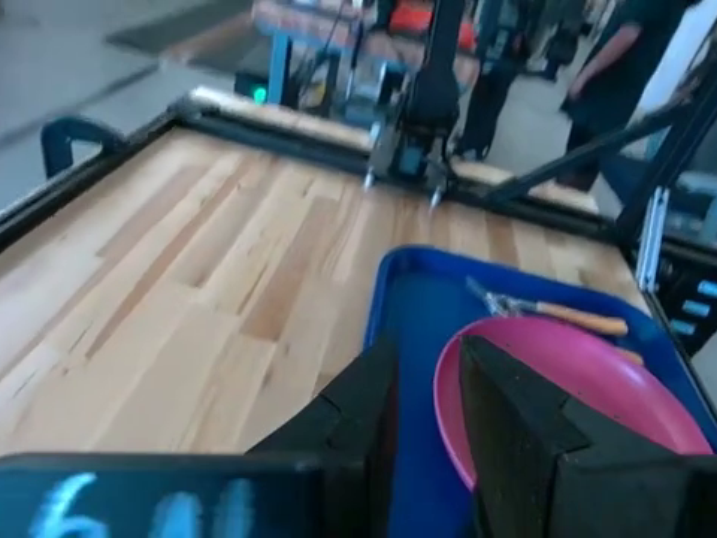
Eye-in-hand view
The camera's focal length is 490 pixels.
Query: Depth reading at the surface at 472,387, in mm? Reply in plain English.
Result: Along the camera's viewing axis, the surface at 472,387 is 90 mm out.
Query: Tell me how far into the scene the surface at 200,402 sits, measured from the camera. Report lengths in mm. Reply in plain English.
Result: Relative to the camera, the surface at 200,402 sits at a depth of 397 mm.
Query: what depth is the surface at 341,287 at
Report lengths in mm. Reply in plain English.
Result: The distance from the camera to the surface at 341,287 is 550 mm.
